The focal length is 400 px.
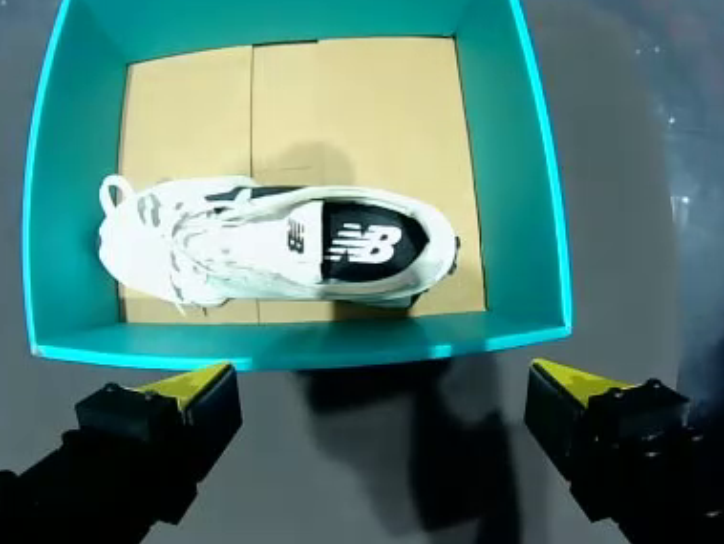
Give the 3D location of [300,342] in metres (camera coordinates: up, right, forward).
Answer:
(-0.047, -0.041, 0.265)

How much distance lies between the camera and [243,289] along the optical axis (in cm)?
27.3

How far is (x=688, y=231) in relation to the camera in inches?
48.83

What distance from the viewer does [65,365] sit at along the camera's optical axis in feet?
1.126

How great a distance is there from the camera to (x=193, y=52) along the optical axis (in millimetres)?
345

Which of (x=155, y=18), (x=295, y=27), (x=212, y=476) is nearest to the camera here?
(x=155, y=18)

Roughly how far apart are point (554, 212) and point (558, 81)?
258mm

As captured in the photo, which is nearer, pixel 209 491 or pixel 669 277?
pixel 209 491

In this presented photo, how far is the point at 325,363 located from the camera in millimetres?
225

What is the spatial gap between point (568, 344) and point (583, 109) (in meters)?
0.267

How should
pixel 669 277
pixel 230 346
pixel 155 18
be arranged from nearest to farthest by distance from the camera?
pixel 230 346 < pixel 155 18 < pixel 669 277

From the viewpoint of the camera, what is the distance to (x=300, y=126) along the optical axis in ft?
1.173

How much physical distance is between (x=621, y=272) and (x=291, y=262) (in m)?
0.364

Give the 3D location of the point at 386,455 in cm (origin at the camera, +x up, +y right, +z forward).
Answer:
(-18.0, 2.3, 36.8)

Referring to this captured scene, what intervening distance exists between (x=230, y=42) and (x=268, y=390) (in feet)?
1.109

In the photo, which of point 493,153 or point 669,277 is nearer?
point 493,153

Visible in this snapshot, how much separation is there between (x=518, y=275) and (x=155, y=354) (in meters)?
0.262

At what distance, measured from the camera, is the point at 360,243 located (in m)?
0.309

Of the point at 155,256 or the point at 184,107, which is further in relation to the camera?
the point at 184,107

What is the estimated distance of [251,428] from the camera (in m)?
0.358

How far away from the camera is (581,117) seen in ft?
1.279

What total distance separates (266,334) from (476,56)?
0.300m

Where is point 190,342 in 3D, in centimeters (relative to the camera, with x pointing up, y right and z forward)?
(-5.2, -12.1, 26.7)
